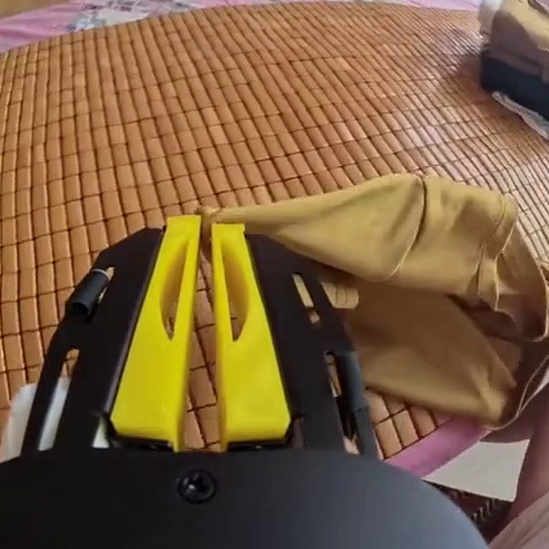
The camera's distance to the spot at [445, 455] comes out to 35.6 cm.
The spot at [50, 20] lies at roughly 49.4 cm from the camera.
In this image, the depth of the spot at [428, 383] is roughly 35.4 cm.
The camera sees the spot at [255, 87] at a depth of 48.9 cm.
In the real scene, the spot at [297, 64] and the spot at [445, 455] are separated by 61.8 cm, point to point.
The distance from the camera to the spot at [117, 112] is 42.8 cm.
The photo places the spot at [297, 64] at a depth of 52.8 cm.
